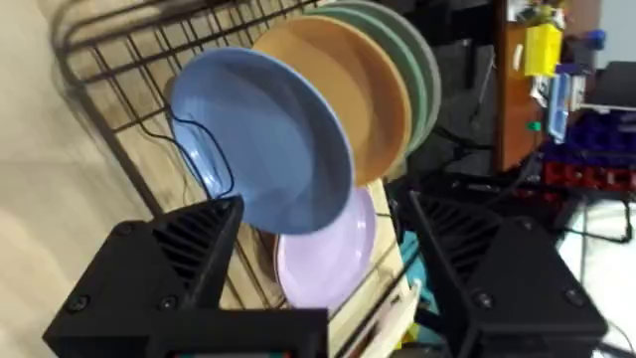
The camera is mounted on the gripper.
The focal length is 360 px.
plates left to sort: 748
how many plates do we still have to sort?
there are 748 plates left to sort.
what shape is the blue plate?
round, like a disc
Of point x=531, y=103 and the light-blue plate at x=264, y=139, which is a longer way from the camera?
Point x=531, y=103.
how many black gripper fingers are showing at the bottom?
there are two black gripper fingers.
At what distance from the camera does point x=474, y=123 appear?
2.737 m.
Depth estimate for point x=576, y=163, please.
2.759 m.
between the purple plate at x=328, y=253 and the orange plate at x=354, y=94 which is further from camera
The purple plate.
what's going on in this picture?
a black gripper is over some colorful plates in a black wire rack, with a cluttered area off to the right.
